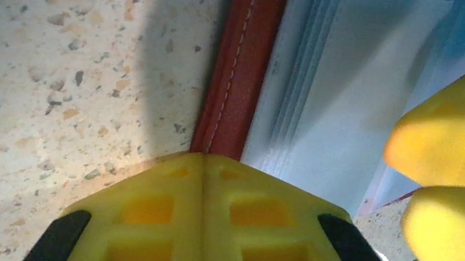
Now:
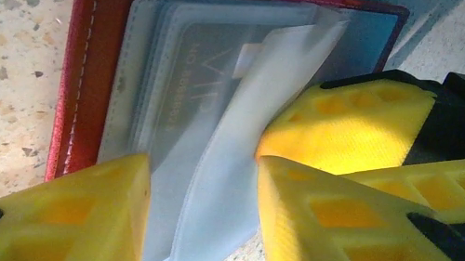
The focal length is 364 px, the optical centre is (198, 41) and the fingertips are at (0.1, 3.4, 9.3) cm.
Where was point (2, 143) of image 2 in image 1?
[159, 117]
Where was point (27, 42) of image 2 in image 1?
[193, 15]
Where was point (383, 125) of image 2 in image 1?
out of view
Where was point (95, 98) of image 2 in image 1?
[248, 79]
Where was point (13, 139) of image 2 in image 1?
[168, 114]
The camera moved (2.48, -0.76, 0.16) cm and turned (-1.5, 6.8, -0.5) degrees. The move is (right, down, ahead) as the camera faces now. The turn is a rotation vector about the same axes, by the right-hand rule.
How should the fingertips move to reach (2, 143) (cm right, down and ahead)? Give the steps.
In image 1: (159, 117)
Lens distortion: small
Without the rotation = (159, 117) rotated by (1.5, -6.8, 0.5) degrees = (114, 108)
Disparity in x = 114 - 2 = 112 px
Pixels from centre = 114 - 198 = -84 px
Depth = (focal length * move right - pixels from centre * move ahead) / disparity = (364 * 2.48 - (-84) * 0.16) / 112 = (902.72 - (-13.44)) / 112 = 916.16 / 112 = 8.2 cm
Right of the camera = (x - centre x) * depth / focal length = (2 - 198) * 8.2 / 364 = -4.4 cm
Down from the camera = (y - centre y) * depth / focal length = (143 - 41) * 8.2 / 364 = 2.3 cm
From the fingertips = (right, down, depth) - fingertips = (-4.4, 2.3, 8.2) - (0.1, 3.4, 9.3) = (-4.5, -1.1, -1.1) cm
Between the fingers? maybe
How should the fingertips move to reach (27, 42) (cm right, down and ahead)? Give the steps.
In image 1: (193, 15)
Lens distortion: small
Without the rotation = (193, 15) rotated by (1.5, -6.8, 0.5) degrees = (150, 5)
Disparity in x = 150 - 27 = 123 px
Pixels from centre = 150 - 198 = -48 px
Depth = (focal length * move right - pixels from centre * move ahead) / disparity = (364 * 2.48 - (-48) * 0.16) / 123 = (902.72 - (-7.68)) / 123 = 910.4 / 123 = 7.4 cm
Right of the camera = (x - centre x) * depth / focal length = (27 - 198) * 7.4 / 364 = -3.5 cm
Down from the camera = (y - centre y) * depth / focal length = (42 - 41) * 7.4 / 364 = 0.0 cm
From the fingertips = (right, down, depth) - fingertips = (-3.5, 0.0, 7.4) - (0.1, 3.4, 9.3) = (-3.6, -3.4, -1.9) cm
Between the fingers? no
